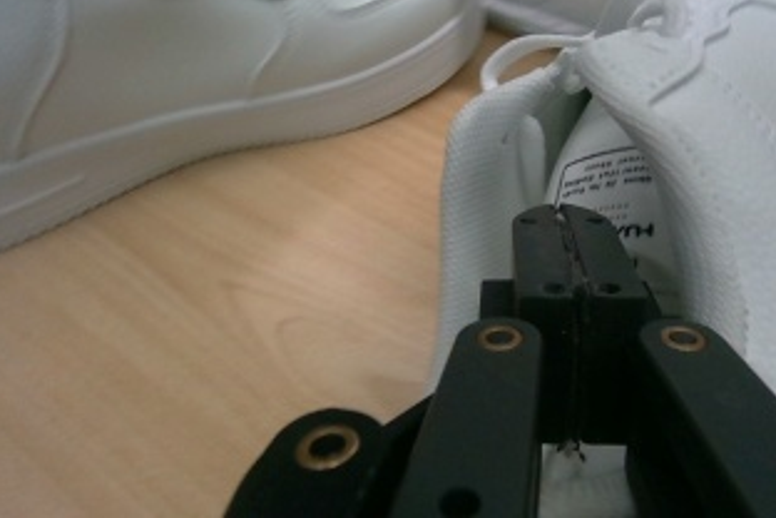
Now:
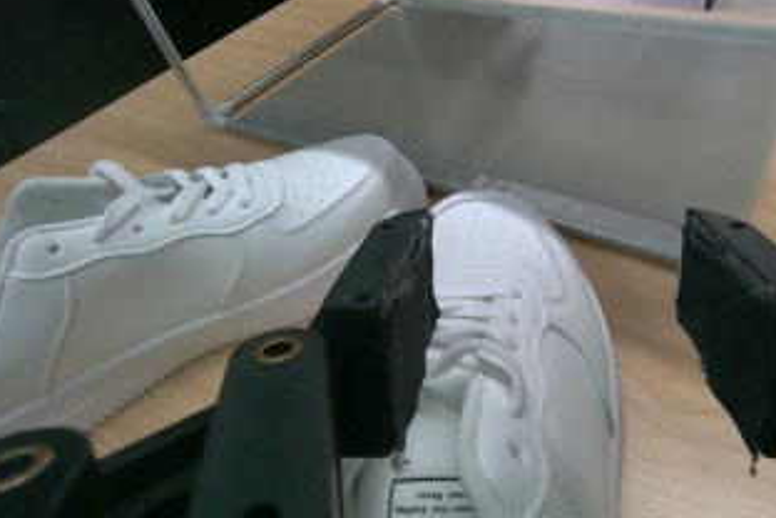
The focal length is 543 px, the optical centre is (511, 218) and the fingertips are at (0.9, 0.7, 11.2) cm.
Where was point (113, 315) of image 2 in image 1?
[115, 69]
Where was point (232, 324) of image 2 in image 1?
[256, 120]
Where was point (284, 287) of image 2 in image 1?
[324, 84]
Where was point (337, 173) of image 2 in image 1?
out of view
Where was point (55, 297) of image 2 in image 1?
[43, 22]
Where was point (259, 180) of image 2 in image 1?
out of view
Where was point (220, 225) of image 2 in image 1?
out of view
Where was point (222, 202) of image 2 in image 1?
out of view
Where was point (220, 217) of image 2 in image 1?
out of view
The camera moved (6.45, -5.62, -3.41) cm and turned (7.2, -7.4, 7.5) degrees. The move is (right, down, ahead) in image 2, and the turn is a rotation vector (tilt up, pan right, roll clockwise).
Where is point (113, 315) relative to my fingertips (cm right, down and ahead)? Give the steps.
Same point in image 1: (115, 69)
Lens distortion: small
Without the rotation = (115, 69) rotated by (-7.2, 7.4, -7.5) degrees = (210, 192)
Parallax in y = 192 - 315 = -123 px
Pixels from centre = 192 - 218 = -26 px
Depth = (focal length · move down - pixels from centre · move ahead) / parallax = (543 · (-5.62) - (-26) · (-3.41)) / (-123) = (-3051.66 - 88.66) / (-123) = -3140.32 / (-123) = 25.5 cm
Right of the camera ≈ -18.9 cm
Down from the camera ≈ 4.6 cm
Offset = (right, down, depth) - fingertips = (-18.9, 4.6, 25.5) - (0.9, 0.7, 11.2) = (-19.8, 3.9, 14.3) cm
If I closed now, would that point be between the fingertips? no
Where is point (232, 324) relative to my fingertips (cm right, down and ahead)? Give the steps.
Same point in image 1: (256, 120)
Lens distortion: small
Without the rotation = (256, 120) rotated by (-7.2, 7.4, -7.5) degrees = (334, 220)
Parallax in y = 220 - 324 = -104 px
Pixels from centre = 220 - 218 = 2 px
Depth = (focal length · move down - pixels from centre · move ahead) / parallax = (543 · (-5.62) - 2 · (-3.41)) / (-104) = (-3051.66 - (-6.82)) / (-104) = -3044.84 / (-104) = 29.3 cm
Right of the camera = (x - centre x) · depth / focal length = (232 - 511) · 29.3 / 543 = -15.1 cm
Down from the camera = (y - centre y) · depth / focal length = (324 - 218) · 29.3 / 543 = 5.7 cm
Offset = (right, down, depth) - fingertips = (-15.1, 5.7, 29.3) - (0.9, 0.7, 11.2) = (-16.0, 5.0, 18.1) cm
If I closed now, would that point be between the fingertips? no
